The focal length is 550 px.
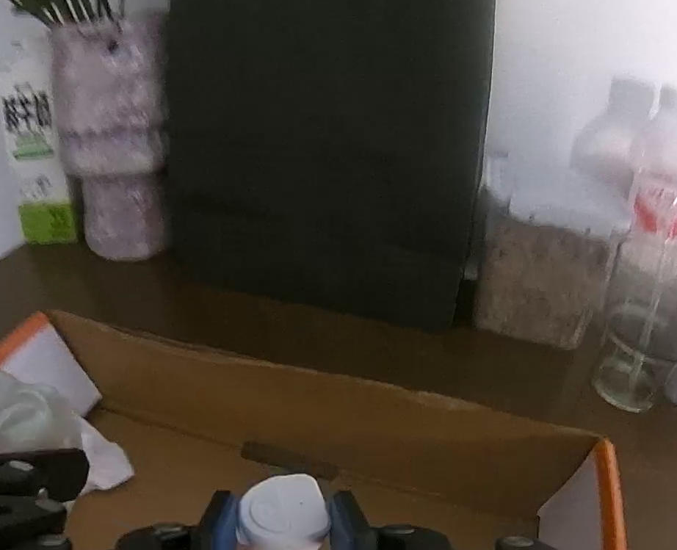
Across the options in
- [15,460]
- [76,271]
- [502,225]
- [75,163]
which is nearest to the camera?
[15,460]

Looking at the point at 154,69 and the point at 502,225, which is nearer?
the point at 502,225

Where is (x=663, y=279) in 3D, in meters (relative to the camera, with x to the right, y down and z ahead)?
(0.268, -0.008, 0.395)

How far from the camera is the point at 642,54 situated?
0.394 meters

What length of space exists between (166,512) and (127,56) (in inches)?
14.37

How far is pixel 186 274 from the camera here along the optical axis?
19.67 inches

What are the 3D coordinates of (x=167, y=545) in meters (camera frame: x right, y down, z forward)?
(-0.031, 0.048, 0.086)

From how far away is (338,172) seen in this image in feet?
1.354

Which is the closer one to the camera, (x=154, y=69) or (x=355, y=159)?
(x=355, y=159)

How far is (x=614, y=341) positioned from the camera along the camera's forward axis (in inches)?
14.81

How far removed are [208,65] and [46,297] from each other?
25.8cm

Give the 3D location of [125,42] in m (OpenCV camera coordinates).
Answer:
(-0.172, -0.205, 0.410)

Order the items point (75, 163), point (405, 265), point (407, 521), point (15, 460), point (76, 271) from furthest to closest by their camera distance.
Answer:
point (76, 271) > point (75, 163) > point (405, 265) > point (407, 521) > point (15, 460)

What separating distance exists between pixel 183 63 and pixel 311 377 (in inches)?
11.29

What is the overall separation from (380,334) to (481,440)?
0.182 m

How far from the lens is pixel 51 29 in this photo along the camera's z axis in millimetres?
415

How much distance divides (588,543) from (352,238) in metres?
0.287

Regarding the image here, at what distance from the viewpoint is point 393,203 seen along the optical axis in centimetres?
40.8

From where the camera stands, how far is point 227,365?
285mm

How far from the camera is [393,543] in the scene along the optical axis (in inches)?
3.73

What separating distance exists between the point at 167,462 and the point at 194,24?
328mm

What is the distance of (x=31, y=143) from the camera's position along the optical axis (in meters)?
0.503

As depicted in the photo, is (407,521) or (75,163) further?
(75,163)
